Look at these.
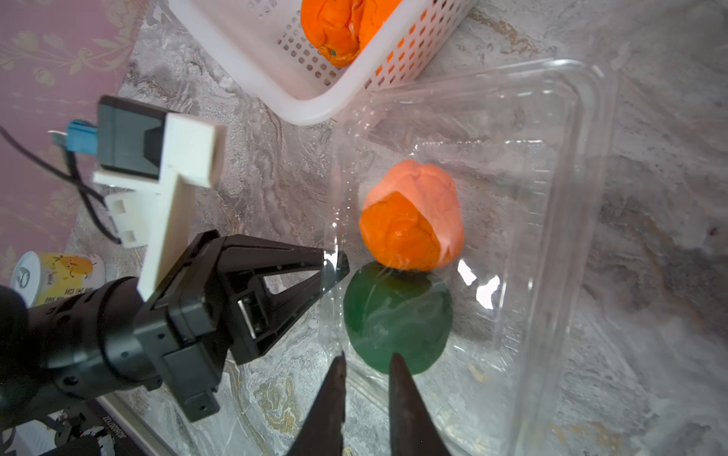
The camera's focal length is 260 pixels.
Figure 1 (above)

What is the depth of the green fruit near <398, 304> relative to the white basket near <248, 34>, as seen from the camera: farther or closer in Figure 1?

closer

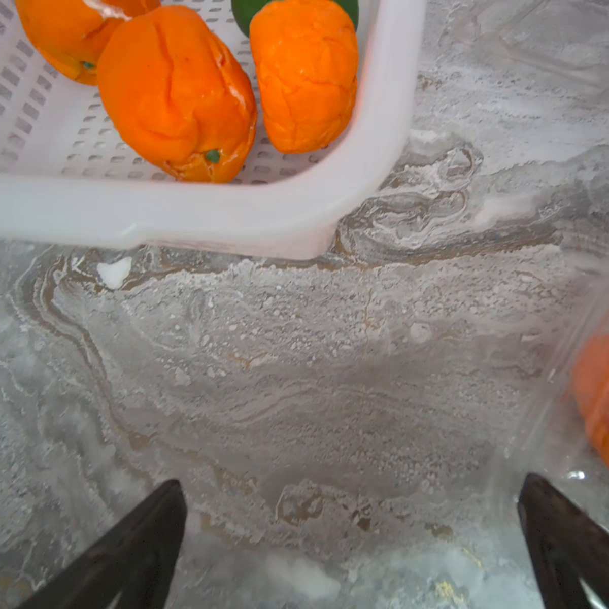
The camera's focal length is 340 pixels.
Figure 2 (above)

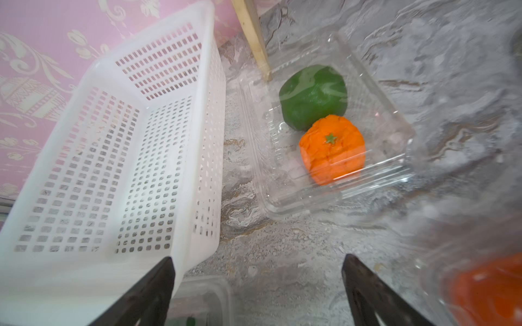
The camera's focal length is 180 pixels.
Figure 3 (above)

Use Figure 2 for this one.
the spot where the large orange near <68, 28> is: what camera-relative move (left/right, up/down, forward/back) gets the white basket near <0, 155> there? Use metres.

right by 0.059 metres / up by 0.053 metres / back by 0.023 metres

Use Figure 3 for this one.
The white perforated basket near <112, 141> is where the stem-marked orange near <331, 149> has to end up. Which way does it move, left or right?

left

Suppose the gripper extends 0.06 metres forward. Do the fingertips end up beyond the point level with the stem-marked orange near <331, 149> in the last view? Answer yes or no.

no

